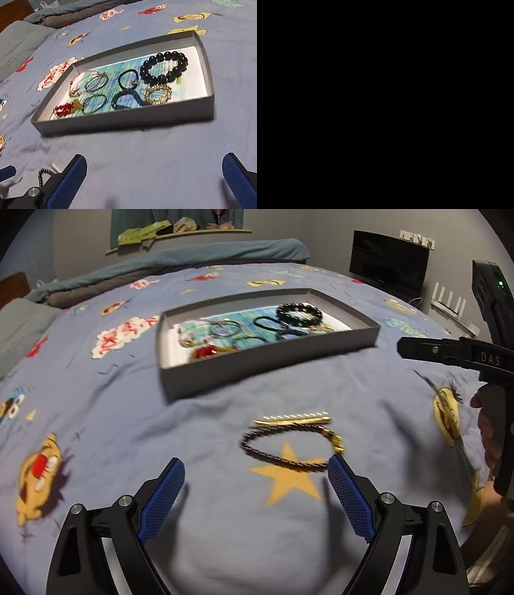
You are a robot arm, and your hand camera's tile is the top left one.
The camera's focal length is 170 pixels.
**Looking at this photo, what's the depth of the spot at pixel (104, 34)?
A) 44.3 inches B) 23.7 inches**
B)

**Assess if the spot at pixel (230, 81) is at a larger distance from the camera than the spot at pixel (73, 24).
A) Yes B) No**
B)

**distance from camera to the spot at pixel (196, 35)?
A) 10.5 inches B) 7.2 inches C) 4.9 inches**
A)

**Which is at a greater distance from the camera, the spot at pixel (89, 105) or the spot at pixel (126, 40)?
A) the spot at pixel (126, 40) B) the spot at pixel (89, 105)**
A)

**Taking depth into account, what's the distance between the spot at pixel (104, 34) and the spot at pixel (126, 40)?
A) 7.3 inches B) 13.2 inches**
A)

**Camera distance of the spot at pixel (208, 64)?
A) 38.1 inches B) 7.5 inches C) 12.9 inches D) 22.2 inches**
B)

